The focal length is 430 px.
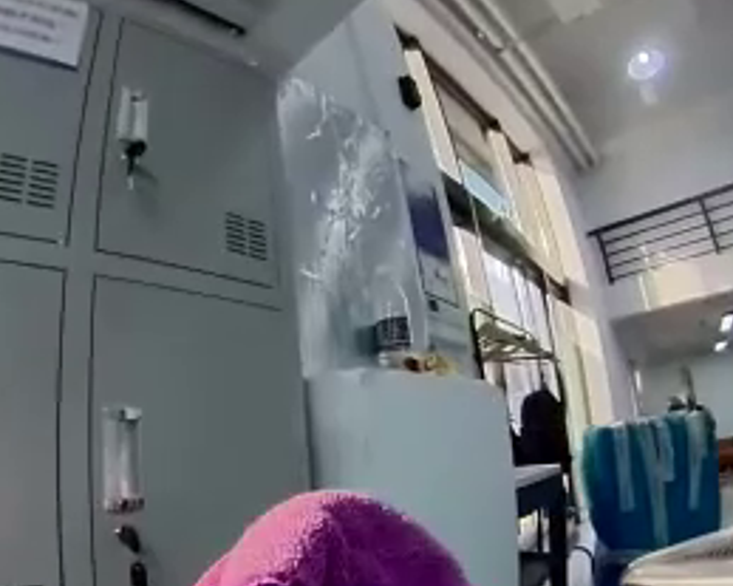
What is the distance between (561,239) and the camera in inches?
237.96

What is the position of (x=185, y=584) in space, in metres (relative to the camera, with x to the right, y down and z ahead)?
(-0.174, 0.294, 0.339)

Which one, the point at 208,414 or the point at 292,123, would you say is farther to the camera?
the point at 292,123

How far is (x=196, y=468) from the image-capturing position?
1.309 feet

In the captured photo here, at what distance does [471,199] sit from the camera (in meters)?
3.542

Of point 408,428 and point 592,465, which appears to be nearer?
point 408,428

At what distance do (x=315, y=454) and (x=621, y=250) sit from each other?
6.765 metres

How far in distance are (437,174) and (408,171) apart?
33.0 cm

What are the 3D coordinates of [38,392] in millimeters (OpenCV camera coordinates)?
(-290, 77, 301)

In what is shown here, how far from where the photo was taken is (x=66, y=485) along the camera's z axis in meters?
0.290

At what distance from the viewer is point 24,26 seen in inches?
16.13

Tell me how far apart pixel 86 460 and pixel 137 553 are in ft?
0.349

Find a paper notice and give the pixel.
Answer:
(1, 18)

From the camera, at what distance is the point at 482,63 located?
475.7cm

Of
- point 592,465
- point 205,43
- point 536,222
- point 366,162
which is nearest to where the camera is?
point 205,43

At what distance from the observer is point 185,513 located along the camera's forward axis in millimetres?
370

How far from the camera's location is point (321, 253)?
2.541 ft

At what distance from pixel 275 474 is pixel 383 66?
2489 mm
